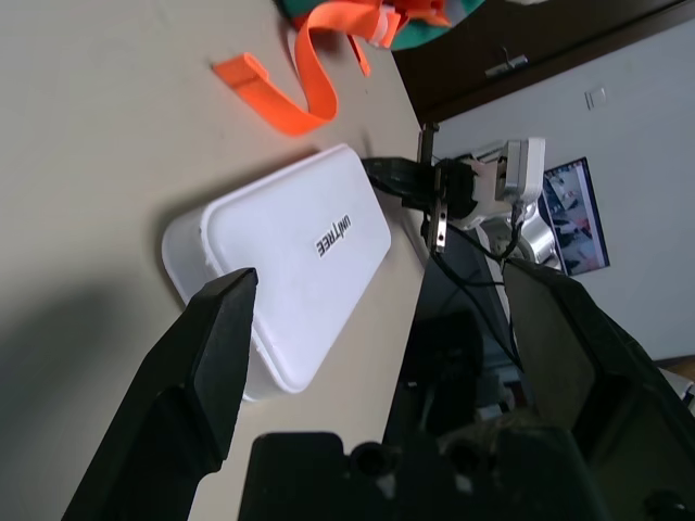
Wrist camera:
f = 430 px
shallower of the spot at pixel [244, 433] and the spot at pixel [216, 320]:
spot at pixel [216, 320]
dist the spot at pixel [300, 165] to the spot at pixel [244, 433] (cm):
14
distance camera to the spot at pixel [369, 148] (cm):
45
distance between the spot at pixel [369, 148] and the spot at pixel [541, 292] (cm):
37
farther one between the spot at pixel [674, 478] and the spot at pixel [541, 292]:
spot at pixel [541, 292]
